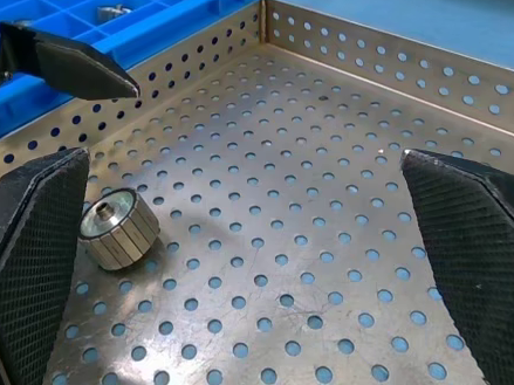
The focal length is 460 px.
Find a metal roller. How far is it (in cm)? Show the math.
Location: (121, 228)
Opposite edges: (89, 252), (148, 208)
Apparent size = sqrt((148 - 89)^2 + (252 - 208)^2) = 74 px
Physical size ≈ 3.3 cm
Depth = focal length * physical size / apparent size = 460 * 3.3 / 74 = 20.5 cm
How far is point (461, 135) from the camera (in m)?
0.257
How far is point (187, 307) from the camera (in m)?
0.202
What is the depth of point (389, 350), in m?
0.174
